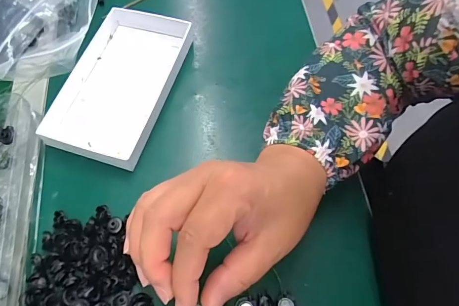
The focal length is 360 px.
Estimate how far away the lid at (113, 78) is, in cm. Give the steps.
Edge pixels: (149, 12), (83, 156)
Actual size ≈ 17.0 cm
Size in the image = √((149 − 83)² + (156 − 12)²) = 158 px
Depth = focal length × actual size ÷ size in the image = 360 × 17.0 ÷ 158 = 38.7 cm
